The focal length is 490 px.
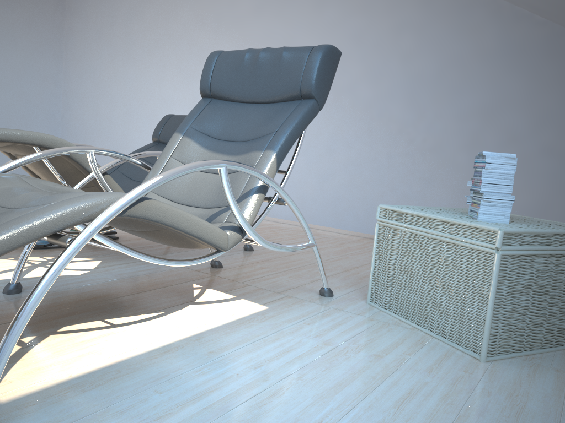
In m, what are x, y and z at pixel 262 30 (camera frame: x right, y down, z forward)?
(-0.21, -1.97, 5.31)

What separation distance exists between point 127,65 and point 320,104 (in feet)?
16.4

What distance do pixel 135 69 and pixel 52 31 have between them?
67.7 inches

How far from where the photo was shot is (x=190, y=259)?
175 centimetres

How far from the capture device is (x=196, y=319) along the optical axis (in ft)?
6.64

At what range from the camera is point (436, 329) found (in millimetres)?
2066

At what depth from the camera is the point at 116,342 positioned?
1.72m

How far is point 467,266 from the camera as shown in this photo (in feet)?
6.34

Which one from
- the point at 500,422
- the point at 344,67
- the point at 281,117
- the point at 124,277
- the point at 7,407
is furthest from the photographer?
the point at 344,67

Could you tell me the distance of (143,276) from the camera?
263 cm

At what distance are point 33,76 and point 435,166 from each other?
5755 mm

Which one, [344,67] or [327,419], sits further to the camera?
[344,67]

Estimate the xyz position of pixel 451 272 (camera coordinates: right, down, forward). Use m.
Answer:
(0.69, 0.25, 2.02)

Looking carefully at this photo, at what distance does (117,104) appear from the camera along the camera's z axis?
668 cm

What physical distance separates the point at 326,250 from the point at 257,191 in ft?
6.37

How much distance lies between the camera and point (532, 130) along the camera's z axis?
12.8ft

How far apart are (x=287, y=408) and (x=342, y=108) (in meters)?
3.84

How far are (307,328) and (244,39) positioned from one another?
4.20m

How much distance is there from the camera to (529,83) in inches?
154

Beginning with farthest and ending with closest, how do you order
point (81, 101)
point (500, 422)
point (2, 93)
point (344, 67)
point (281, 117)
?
point (81, 101) > point (2, 93) > point (344, 67) > point (281, 117) > point (500, 422)

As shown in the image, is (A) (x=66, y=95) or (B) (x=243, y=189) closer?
(B) (x=243, y=189)

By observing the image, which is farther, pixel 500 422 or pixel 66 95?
pixel 66 95

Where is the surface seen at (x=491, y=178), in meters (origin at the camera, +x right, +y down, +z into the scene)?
(0.88, -0.14, 2.05)
